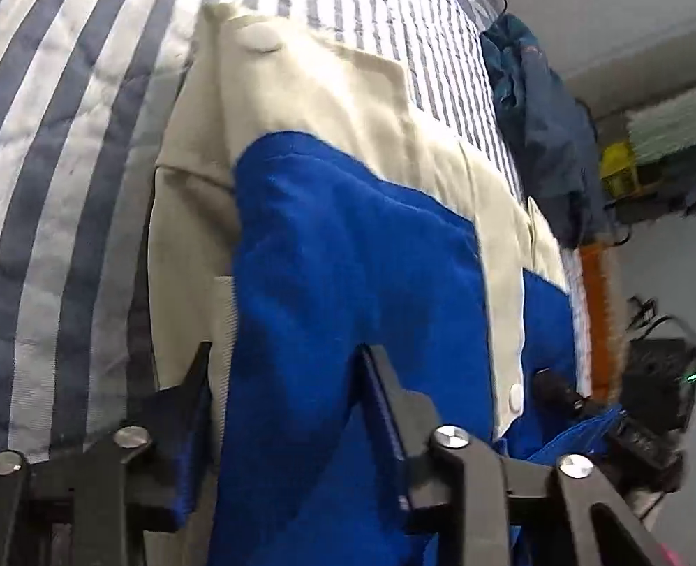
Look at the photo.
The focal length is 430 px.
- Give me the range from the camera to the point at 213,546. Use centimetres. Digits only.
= 9.1
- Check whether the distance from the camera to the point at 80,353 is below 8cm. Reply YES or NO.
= NO
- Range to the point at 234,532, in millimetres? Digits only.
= 92
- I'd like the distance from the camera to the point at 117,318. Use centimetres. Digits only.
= 10.9
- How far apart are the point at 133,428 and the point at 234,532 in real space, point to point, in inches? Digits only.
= 1.6
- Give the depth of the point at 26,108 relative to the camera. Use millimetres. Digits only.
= 92
